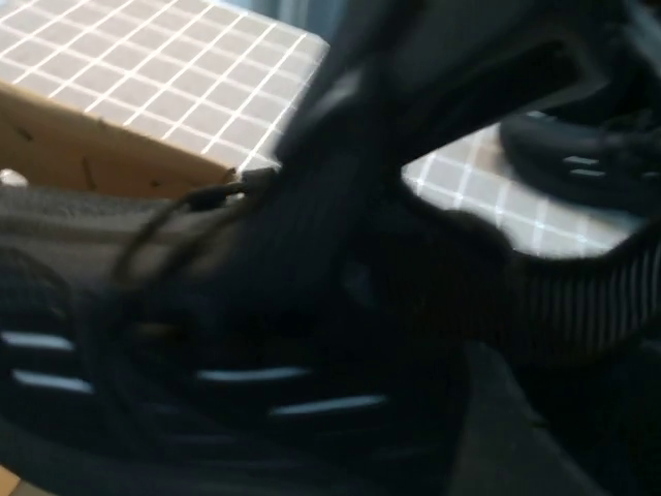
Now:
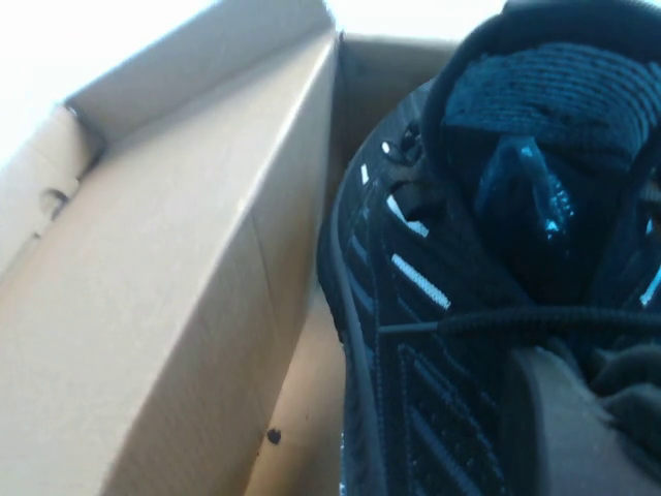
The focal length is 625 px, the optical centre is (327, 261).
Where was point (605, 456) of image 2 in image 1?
on the gripper
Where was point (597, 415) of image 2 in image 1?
on the gripper
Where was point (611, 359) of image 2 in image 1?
on the gripper
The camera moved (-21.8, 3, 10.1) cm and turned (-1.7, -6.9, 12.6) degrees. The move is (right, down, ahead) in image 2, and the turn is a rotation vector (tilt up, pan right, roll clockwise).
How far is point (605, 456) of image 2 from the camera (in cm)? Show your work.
In image 1: it moves with the camera, so can't triangulate
Estimated depth ~ 7.1 cm
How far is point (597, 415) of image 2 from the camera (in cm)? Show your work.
In image 1: it moves with the camera, so can't triangulate
Estimated depth ~ 8.6 cm
